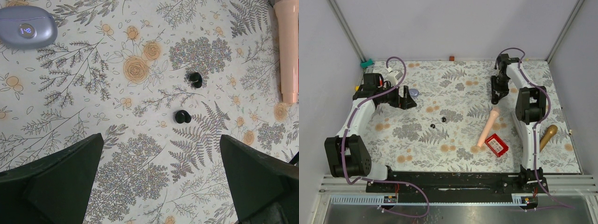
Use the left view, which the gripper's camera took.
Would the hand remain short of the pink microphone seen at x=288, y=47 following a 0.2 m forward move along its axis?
Yes
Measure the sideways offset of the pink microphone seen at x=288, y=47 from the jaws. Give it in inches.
Right 10.1 in
